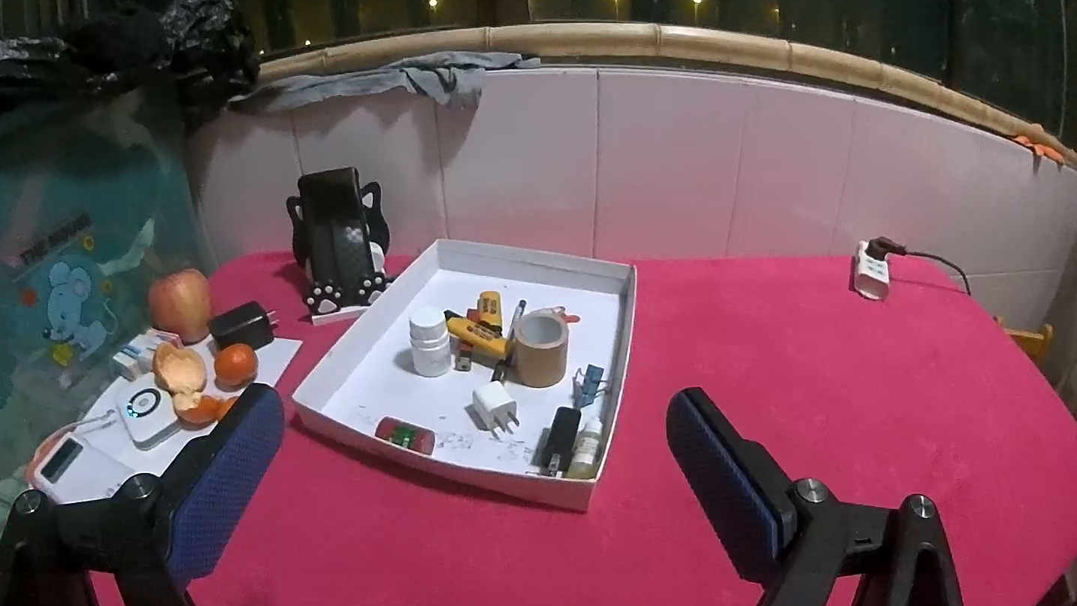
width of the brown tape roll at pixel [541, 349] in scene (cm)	4.7
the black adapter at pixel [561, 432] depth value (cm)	32.2
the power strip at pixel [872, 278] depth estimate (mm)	446
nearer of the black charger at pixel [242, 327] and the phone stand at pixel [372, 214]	black charger
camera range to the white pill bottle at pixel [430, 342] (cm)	40.1
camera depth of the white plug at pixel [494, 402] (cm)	35.5
